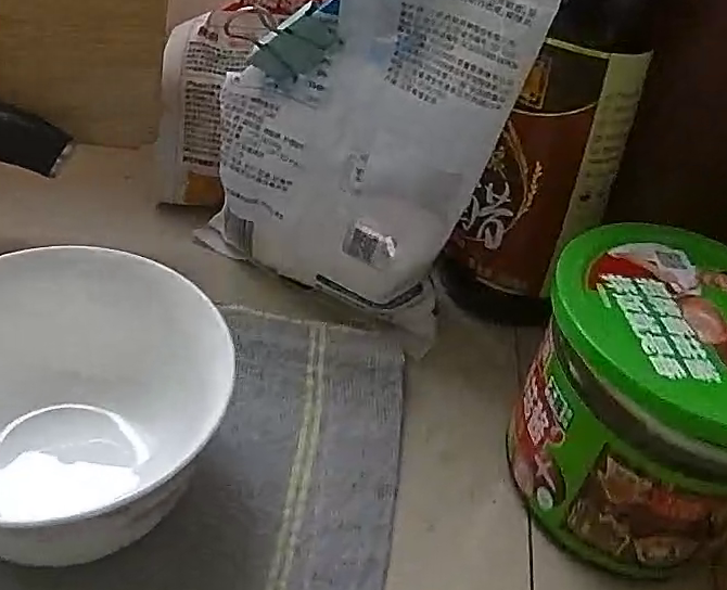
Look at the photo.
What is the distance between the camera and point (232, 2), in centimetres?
Point (232, 2) sits about 34.7 cm away.
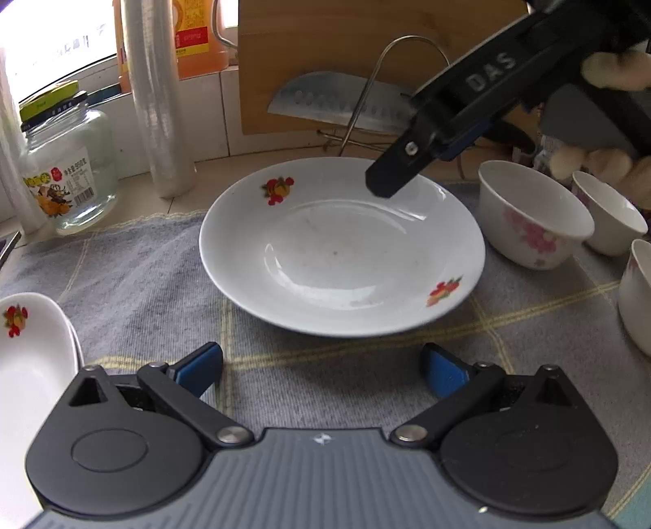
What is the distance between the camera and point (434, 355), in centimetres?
Point (434, 355) sits about 12.7 cm away.
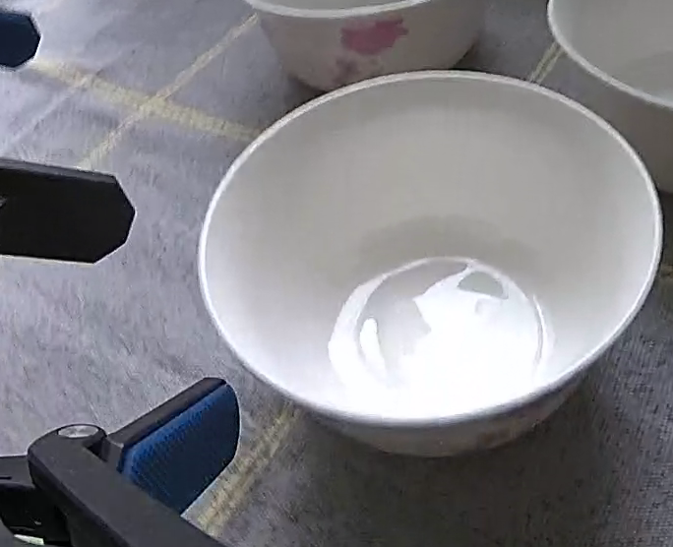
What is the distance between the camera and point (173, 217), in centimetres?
Point (173, 217) sits about 26.6 cm away.
